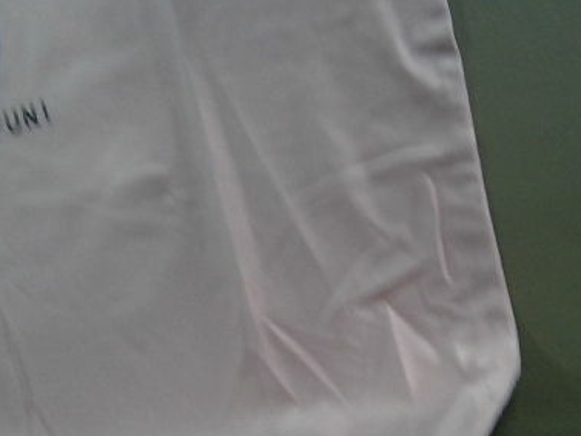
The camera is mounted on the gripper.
i need the depth for the spot at pixel 56,53
Options: 5.4 centimetres | 33.8 centimetres | 10.0 centimetres | 18.4 centimetres
33.8 centimetres

The spot at pixel 481,275 or the spot at pixel 133,356, which one's closer?
Options: the spot at pixel 481,275 | the spot at pixel 133,356
the spot at pixel 481,275

Tell me how far into the scene the spot at pixel 154,291 sits, measured from the camera.
Options: 88.7 centimetres | 54.1 centimetres | 33.0 centimetres
33.0 centimetres

